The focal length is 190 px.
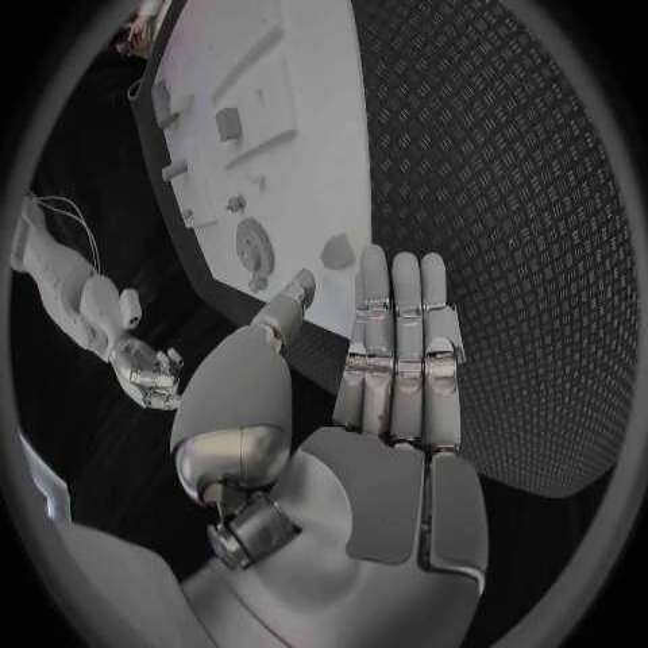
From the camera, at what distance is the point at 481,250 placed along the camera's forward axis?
0.09 metres

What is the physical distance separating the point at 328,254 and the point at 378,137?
9.0 centimetres

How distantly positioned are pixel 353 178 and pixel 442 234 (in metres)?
0.07

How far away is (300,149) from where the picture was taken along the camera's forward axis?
0.386 ft

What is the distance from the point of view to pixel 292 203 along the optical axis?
0.497 feet

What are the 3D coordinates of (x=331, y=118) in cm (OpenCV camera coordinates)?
(0.3, -10.9, 9.4)

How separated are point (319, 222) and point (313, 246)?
0.02 metres

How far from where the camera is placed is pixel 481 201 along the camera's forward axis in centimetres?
7.5

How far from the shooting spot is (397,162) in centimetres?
9.4

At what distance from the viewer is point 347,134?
3.80 inches

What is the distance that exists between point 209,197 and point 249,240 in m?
0.10

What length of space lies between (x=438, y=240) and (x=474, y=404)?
0.473 ft

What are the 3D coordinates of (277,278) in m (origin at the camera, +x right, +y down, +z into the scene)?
(-0.064, -0.046, 0.231)

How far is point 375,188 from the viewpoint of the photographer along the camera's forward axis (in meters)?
0.11

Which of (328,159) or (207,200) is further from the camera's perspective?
(207,200)

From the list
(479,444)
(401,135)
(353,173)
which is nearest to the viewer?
(401,135)

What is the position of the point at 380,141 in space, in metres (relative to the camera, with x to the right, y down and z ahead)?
(0.033, -0.091, 0.091)

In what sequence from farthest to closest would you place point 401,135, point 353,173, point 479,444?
point 479,444 > point 353,173 > point 401,135

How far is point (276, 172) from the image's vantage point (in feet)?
0.46

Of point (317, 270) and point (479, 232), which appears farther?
point (317, 270)

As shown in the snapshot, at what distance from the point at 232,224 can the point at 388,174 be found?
209mm

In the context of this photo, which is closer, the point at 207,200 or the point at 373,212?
the point at 373,212

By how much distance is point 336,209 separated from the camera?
0.440 ft
